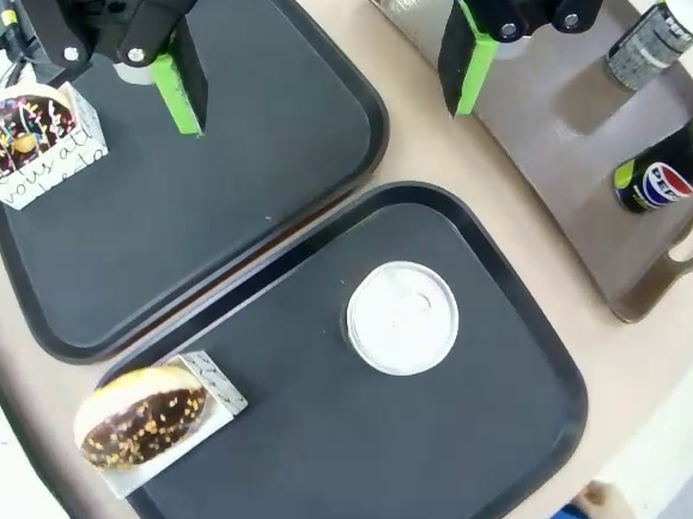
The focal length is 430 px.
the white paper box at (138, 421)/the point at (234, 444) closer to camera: white paper box at (138, 421)
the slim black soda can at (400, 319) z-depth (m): 0.195
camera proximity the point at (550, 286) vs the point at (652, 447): point at (550, 286)
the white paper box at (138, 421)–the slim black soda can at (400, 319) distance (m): 0.152
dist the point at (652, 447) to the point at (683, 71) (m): 1.107
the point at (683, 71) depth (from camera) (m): 0.345
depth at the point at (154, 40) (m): 0.084
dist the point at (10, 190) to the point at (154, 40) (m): 0.308
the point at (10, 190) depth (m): 0.282
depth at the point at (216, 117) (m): 0.331
